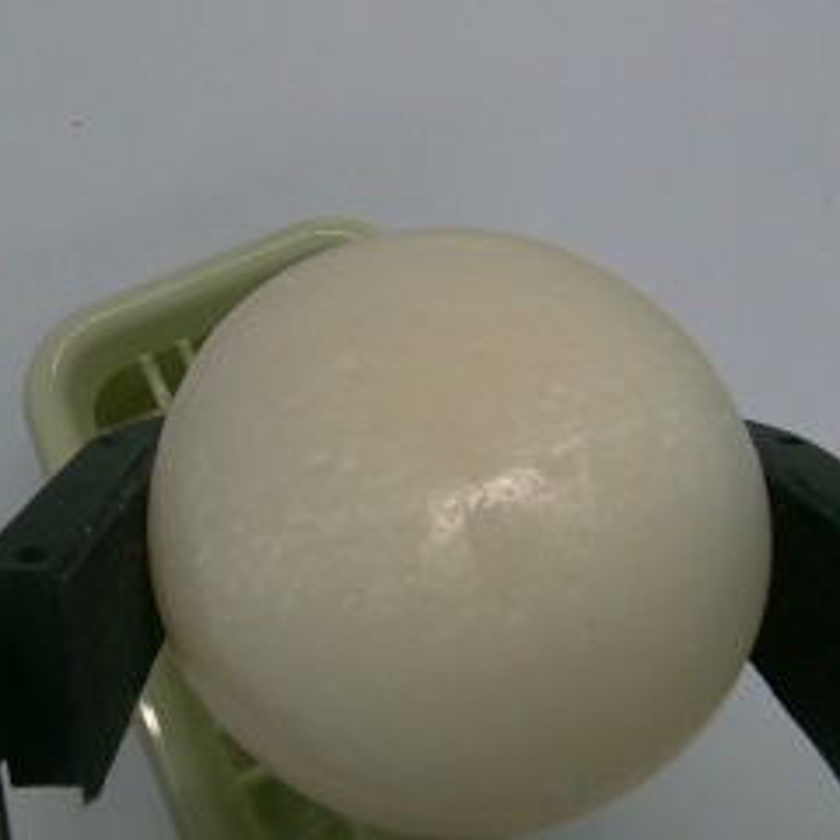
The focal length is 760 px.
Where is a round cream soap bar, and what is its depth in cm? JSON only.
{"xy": [463, 512], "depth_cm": 6.7}
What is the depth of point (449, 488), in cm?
6.8
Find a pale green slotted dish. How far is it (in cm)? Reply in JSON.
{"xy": [113, 358], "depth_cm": 15.7}
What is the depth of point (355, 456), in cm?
7.0
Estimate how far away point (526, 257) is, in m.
0.081
